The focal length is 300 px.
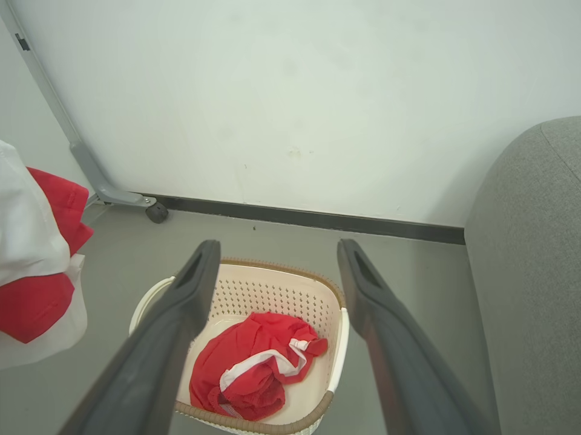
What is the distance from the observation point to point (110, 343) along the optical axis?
1.841 feet

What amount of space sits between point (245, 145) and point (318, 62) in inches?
9.59

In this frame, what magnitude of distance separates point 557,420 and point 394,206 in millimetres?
486

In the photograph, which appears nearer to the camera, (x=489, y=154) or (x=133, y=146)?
(x=489, y=154)

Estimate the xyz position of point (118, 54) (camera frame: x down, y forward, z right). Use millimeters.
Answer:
(-355, 646, -371)

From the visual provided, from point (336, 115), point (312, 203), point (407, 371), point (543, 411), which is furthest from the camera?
point (312, 203)

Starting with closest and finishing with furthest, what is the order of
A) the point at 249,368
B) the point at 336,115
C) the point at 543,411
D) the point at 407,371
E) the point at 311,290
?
1. the point at 407,371
2. the point at 543,411
3. the point at 249,368
4. the point at 311,290
5. the point at 336,115

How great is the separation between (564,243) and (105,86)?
896mm

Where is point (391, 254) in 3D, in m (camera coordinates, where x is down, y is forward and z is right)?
(0.085, 0.662, 0.232)

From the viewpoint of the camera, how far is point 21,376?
0.522 metres

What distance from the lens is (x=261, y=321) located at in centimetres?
52.3

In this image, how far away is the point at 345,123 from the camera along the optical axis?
1.926 feet

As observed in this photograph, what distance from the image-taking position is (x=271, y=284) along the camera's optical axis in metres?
0.505

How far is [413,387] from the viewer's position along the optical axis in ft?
0.186

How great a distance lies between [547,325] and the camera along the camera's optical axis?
0.850 ft

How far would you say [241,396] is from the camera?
15.75 inches

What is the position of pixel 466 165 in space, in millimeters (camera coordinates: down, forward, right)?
(-99, 559, 337)

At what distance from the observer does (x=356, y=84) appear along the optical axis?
53.7 cm

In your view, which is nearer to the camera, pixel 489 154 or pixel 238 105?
pixel 489 154

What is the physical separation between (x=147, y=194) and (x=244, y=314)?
1.802 feet

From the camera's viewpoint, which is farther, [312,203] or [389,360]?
[312,203]

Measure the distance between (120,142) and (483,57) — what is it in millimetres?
835

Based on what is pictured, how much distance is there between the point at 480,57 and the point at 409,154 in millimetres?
188
